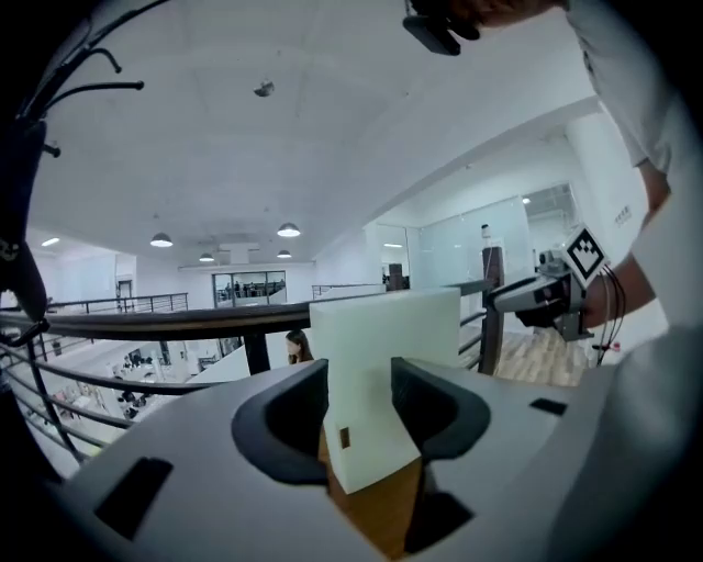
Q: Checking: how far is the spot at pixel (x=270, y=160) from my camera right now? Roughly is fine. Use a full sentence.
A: The spot at pixel (x=270, y=160) lies at roughly 264 cm from the camera.
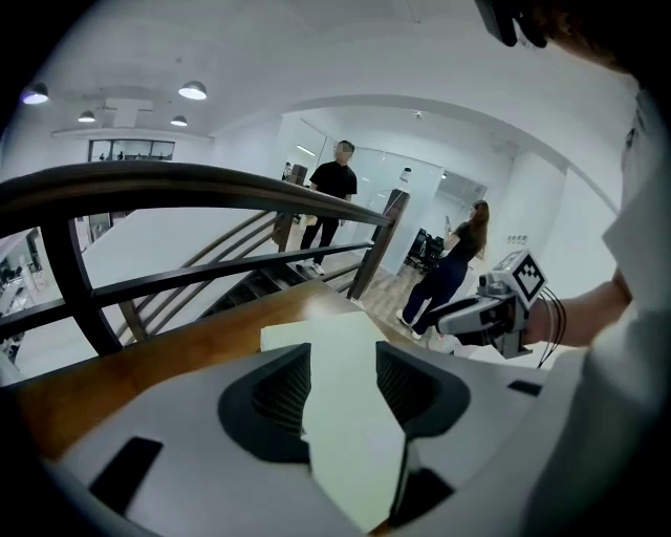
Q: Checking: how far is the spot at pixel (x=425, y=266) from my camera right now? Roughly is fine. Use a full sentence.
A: The spot at pixel (x=425, y=266) lies at roughly 436 cm from the camera.
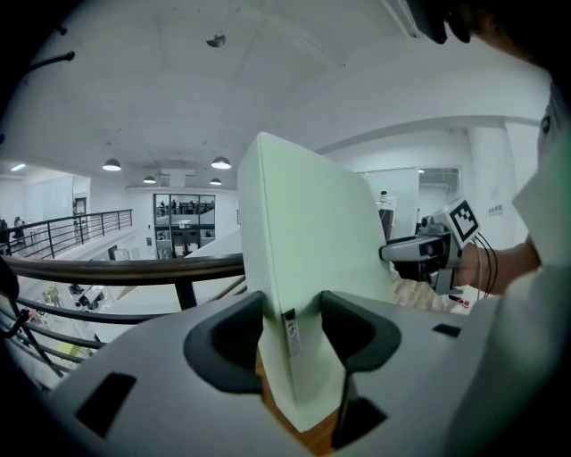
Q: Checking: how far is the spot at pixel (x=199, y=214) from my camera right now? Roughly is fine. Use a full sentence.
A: The spot at pixel (x=199, y=214) lies at roughly 602 cm from the camera.
